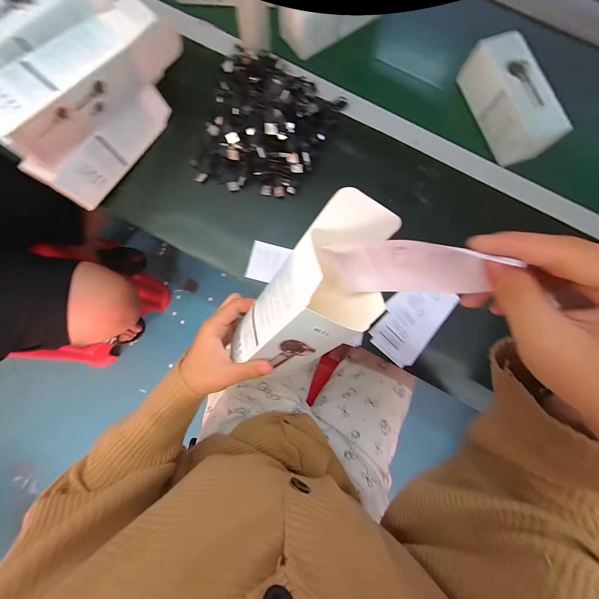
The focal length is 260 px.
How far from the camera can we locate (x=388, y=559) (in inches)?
8.83

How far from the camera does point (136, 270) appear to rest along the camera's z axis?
947mm

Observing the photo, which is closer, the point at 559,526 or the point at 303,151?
the point at 559,526

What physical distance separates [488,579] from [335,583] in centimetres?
13.6

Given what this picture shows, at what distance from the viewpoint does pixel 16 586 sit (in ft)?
0.507

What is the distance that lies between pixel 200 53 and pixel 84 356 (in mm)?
992

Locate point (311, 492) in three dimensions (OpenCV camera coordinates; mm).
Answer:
(13, 199, 271)

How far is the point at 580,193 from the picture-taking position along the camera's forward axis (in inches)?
31.06

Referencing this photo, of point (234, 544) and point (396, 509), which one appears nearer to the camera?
point (234, 544)

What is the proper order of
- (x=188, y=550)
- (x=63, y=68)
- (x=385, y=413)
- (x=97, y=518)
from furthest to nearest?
(x=385, y=413) → (x=63, y=68) → (x=97, y=518) → (x=188, y=550)

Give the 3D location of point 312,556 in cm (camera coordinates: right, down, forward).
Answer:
(1.0, 19.9, 20.3)

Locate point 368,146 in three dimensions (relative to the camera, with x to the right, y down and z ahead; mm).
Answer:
(105, -232, 398)

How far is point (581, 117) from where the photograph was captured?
779 mm

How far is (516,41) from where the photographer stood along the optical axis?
1.213 ft

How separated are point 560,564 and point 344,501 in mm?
168

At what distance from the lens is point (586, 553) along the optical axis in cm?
20.7

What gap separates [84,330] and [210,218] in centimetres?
40.1

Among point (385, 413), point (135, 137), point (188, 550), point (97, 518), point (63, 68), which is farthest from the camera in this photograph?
point (385, 413)

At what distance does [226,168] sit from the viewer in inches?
15.43

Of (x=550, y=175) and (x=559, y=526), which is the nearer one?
(x=559, y=526)

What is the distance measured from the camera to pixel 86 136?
326 mm

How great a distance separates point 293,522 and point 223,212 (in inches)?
14.86

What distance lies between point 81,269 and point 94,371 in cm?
85.1
